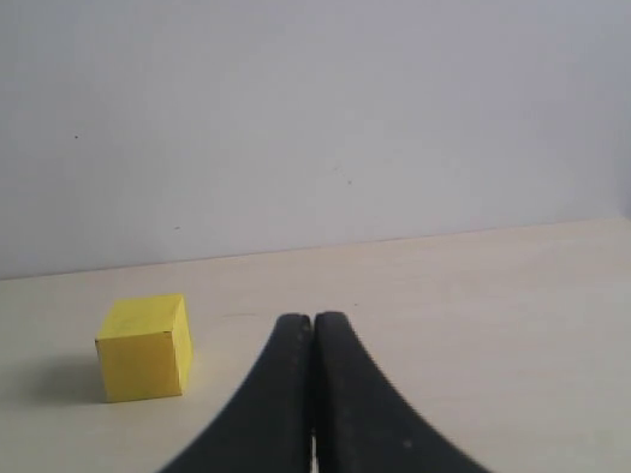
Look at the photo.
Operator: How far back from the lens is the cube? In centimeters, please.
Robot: 43.5 cm.
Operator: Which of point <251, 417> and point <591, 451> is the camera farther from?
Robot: Point <591, 451>.
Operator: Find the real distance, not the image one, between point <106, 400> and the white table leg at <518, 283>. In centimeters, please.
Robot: I can't spot any white table leg.
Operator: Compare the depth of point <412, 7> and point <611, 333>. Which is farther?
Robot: Point <412, 7>.
